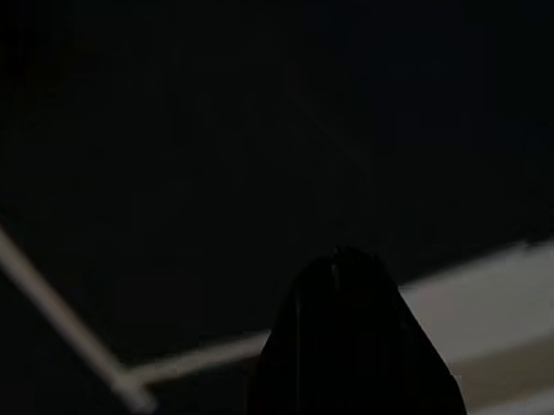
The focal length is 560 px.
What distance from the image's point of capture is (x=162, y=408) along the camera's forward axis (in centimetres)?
80.9

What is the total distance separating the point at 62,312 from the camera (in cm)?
72.5

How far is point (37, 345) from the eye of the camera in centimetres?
75.8

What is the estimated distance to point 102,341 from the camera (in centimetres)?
74.6

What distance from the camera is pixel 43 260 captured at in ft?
2.206
